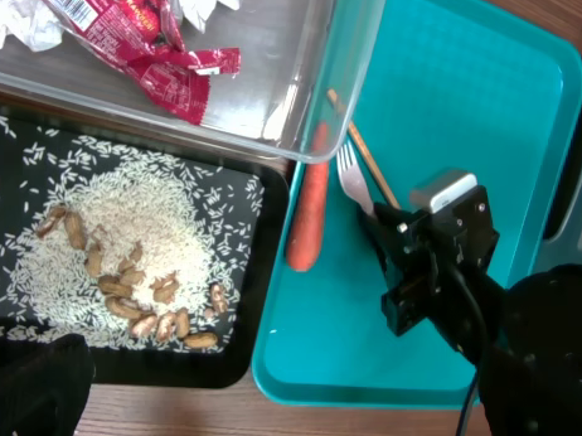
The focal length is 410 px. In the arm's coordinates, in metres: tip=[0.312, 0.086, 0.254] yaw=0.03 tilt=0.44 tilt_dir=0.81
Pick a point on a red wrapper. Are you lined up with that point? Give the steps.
Red wrapper: pixel (119, 15)
Spot straight below the gripper: (185, 207)
Error right in the picture ≈ -0.042 m
Error up in the picture ≈ 0.134 m
Picture right, in the arm's axes = (cos(yaw), sin(yaw)) = (cos(0.03), sin(0.03)) = (1.000, 0.030)
Picture up, in the arm's axes = (-sin(yaw), cos(yaw)) = (-0.030, 1.000)
Move = error right · picture right + error up · picture up = -0.042 · (1.000, 0.030) + 0.134 · (-0.030, 1.000) = (-0.046, 0.133) m
Goal = tip + move = (0.312, 0.086) + (-0.046, 0.133) = (0.266, 0.219) m
Distance to move = √((-0.046)² + 0.133²) = 0.141 m
Lined up (within 0.02 m)? 0.141 ≥ 0.02, so no
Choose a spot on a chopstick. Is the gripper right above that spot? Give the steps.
Chopstick: pixel (331, 92)
Spot straight below the gripper: (185, 207)
Error right in the picture ≈ 0.106 m
Error up in the picture ≈ 0.090 m
Picture right, in the arm's axes = (cos(yaw), sin(yaw)) = (cos(0.03), sin(0.03)) = (1.000, 0.030)
Picture up, in the arm's axes = (-sin(yaw), cos(yaw)) = (-0.030, 1.000)
Move = error right · picture right + error up · picture up = 0.106 · (1.000, 0.030) + 0.090 · (-0.030, 1.000) = (0.103, 0.093) m
Goal = tip + move = (0.312, 0.086) + (0.103, 0.093) = (0.415, 0.179) m
Distance to move = √(0.103² + 0.093²) = 0.139 m
Lined up (within 0.02 m)? 0.139 ≥ 0.02, so no
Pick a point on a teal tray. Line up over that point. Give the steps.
Teal tray: pixel (475, 88)
Spot straight below the gripper: (185, 207)
Error right in the picture ≈ 0.289 m
Error up in the picture ≈ 0.110 m
Picture right, in the arm's axes = (cos(yaw), sin(yaw)) = (cos(0.03), sin(0.03)) = (1.000, 0.030)
Picture up, in the arm's axes = (-sin(yaw), cos(yaw)) = (-0.030, 1.000)
Move = error right · picture right + error up · picture up = 0.289 · (1.000, 0.030) + 0.110 · (-0.030, 1.000) = (0.286, 0.119) m
Goal = tip + move = (0.312, 0.086) + (0.286, 0.119) = (0.598, 0.205) m
Distance to move = √(0.286² + 0.119²) = 0.310 m
Lined up already (within 0.02 m)? 0.310 ≥ 0.02, so no
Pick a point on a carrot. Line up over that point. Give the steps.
Carrot: pixel (304, 247)
Spot straight below the gripper: (185, 207)
Error right in the picture ≈ 0.096 m
Error up in the picture ≈ -0.035 m
Picture right, in the arm's axes = (cos(yaw), sin(yaw)) = (cos(0.03), sin(0.03)) = (1.000, 0.030)
Picture up, in the arm's axes = (-sin(yaw), cos(yaw)) = (-0.030, 1.000)
Move = error right · picture right + error up · picture up = 0.096 · (1.000, 0.030) + (-0.035) · (-0.030, 1.000) = (0.097, -0.032) m
Goal = tip + move = (0.312, 0.086) + (0.097, -0.032) = (0.409, 0.054) m
Distance to move = √(0.097² + (-0.032)²) = 0.102 m
Lined up already (within 0.02 m)? 0.102 ≥ 0.02, so no
